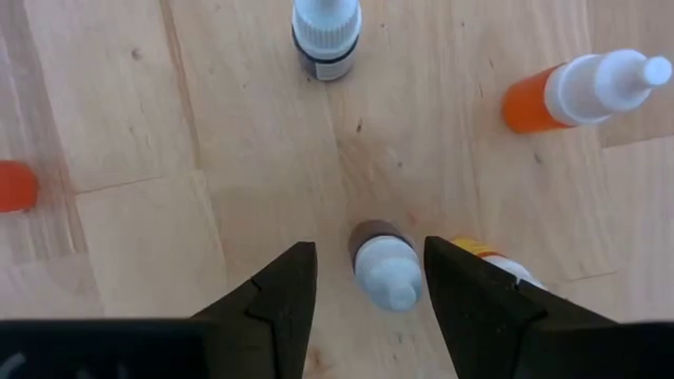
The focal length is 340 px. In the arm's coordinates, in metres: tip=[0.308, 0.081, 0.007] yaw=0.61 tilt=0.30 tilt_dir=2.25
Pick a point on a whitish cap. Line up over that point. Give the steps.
Whitish cap: at (387, 273)
Going straight down, the gripper lands at: (371, 248)
Error right in the picture ≈ 0.002 m
Error up in the picture ≈ -0.002 m
Picture right, in the arm's axes = (cos(yaw), sin(yaw)) = (cos(0.61), sin(0.61)) = (0.820, 0.573)
Picture up, in the arm's axes = (-sin(yaw), cos(yaw)) = (-0.573, 0.820)
Move = error right × picture right + error up × picture up = 0.002 × (0.820, 0.573) + (-0.002) × (-0.573, 0.820) = (0.003, 0.000) m
New position = tip + move = (0.308, 0.081) + (0.003, 0.000) = (0.311, 0.081) m
Length of the move = √(0.003² + 0.000²) = 0.003 m
Lined up before moving (within 0.02 m)? 0.003 < 0.02, so yes
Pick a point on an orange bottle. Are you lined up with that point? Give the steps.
Orange bottle: at (574, 93)
Going straight down, the gripper lands at: (371, 248)
Error right in the picture ≈ 0.048 m
Error up in the picture ≈ 0.044 m
Picture right, in the arm's axes = (cos(yaw), sin(yaw)) = (cos(0.61), sin(0.61)) = (0.820, 0.573)
Picture up, in the arm's axes = (-sin(yaw), cos(yaw)) = (-0.573, 0.820)
Move = error right × picture right + error up × picture up = 0.048 × (0.820, 0.573) + 0.044 × (-0.573, 0.820) = (0.014, 0.064) m
New position = tip + move = (0.308, 0.081) + (0.014, 0.064) = (0.322, 0.145) m
Length of the move = √(0.014² + 0.064²) = 0.066 m
Lined up (within 0.02 m)? 0.066 ≥ 0.02, so no
